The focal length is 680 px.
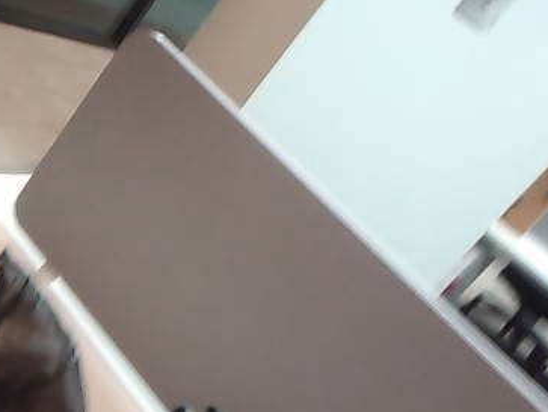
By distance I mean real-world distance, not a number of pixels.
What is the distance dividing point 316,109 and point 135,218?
51.37 inches

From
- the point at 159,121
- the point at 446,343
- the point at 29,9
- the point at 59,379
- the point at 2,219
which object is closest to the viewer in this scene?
the point at 59,379

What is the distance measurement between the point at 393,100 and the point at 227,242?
1.433 meters

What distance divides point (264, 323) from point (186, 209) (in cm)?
15.5

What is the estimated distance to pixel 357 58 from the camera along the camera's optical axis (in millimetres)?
1996

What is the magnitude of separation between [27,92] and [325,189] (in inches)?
65.30

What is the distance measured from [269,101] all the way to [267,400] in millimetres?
1366

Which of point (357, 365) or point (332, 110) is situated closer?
point (357, 365)

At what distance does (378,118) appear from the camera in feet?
6.881

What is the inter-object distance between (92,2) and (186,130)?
346.8 centimetres

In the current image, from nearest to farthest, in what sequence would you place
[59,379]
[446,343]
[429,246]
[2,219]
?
1. [59,379]
2. [446,343]
3. [2,219]
4. [429,246]

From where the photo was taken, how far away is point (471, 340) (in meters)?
0.650

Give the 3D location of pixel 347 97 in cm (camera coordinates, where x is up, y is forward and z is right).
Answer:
(32.6, 204.7, 22.3)

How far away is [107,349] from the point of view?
34.15 inches

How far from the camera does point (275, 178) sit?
725 millimetres

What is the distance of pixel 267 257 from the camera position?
28.92 inches

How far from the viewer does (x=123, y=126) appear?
0.814 m

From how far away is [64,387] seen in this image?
30.1cm

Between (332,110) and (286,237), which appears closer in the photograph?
(286,237)

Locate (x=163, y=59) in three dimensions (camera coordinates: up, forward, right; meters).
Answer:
(0.170, 0.783, -0.128)

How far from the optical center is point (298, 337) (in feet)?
2.377

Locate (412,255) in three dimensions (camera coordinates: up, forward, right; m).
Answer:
(-0.167, 2.370, 0.470)

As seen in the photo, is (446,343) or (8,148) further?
(8,148)
